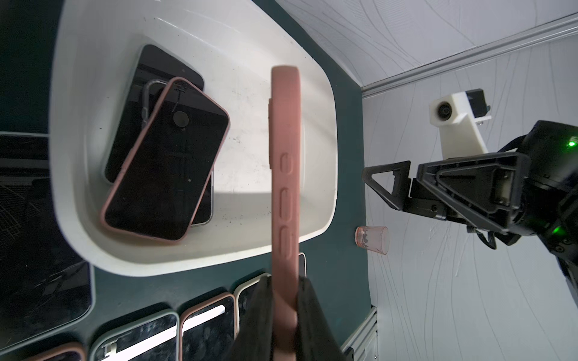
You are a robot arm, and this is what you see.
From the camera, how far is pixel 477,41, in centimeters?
~52.3 centimeters

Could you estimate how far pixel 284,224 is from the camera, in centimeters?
~7.0 centimeters

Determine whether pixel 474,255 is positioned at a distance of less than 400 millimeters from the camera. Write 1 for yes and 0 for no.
0

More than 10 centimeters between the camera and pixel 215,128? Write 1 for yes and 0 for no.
1

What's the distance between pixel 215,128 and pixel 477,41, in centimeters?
~70.3 centimeters

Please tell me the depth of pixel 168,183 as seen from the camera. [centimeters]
~19.4 centimeters

